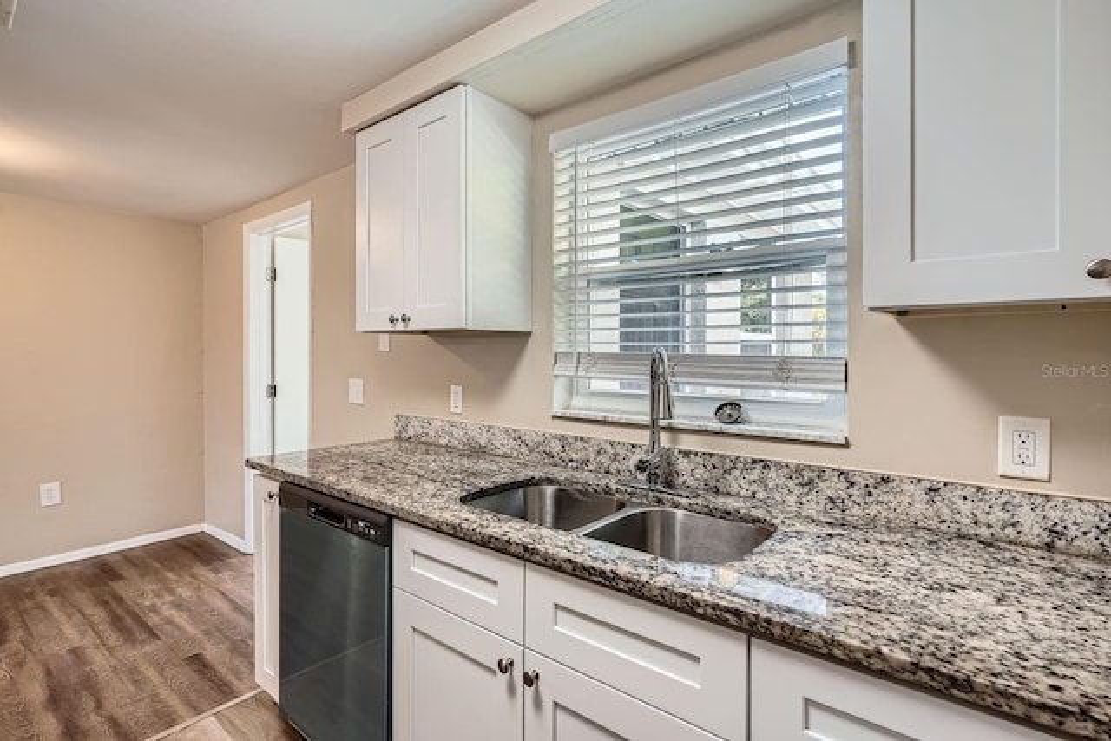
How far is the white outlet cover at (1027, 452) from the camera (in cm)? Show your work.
Edges: (1024, 416), (1024, 479)
Real size ≈ 12.6 cm
Size in the image = 479 - 416 = 63 px
Focal length ≈ 580 px
Distance from the camera = focal length * real size / size in the image = 580 * 12.6 / 63 = 116.0 cm
